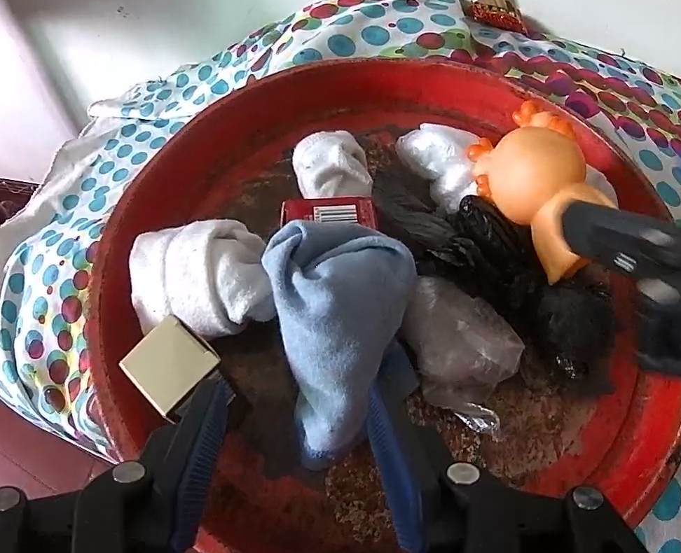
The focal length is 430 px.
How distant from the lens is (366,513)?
16.5 cm

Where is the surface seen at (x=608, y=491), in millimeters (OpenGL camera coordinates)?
(126, -97, -152)

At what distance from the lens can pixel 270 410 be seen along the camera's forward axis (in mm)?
191

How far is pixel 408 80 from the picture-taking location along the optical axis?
0.287 metres

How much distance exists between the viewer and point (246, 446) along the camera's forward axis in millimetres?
181

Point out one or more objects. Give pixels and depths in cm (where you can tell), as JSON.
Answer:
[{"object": "blue sock", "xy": [338, 311], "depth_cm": 12.9}, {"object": "red packet", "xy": [328, 214]}]

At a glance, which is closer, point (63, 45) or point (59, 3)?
point (59, 3)

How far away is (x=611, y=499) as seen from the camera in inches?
5.68

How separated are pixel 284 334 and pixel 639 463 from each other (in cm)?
17.4

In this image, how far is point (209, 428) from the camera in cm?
9.4

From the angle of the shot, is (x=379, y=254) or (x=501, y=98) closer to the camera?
(x=379, y=254)

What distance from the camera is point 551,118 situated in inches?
7.10

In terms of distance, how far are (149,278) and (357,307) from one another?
0.337 ft

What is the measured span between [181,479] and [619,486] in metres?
0.185

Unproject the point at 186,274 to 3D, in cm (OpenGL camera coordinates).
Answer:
(-6.5, 0.1, -17.4)

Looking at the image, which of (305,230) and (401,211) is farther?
(401,211)

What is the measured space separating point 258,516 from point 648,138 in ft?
1.313

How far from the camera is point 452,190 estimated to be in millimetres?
215
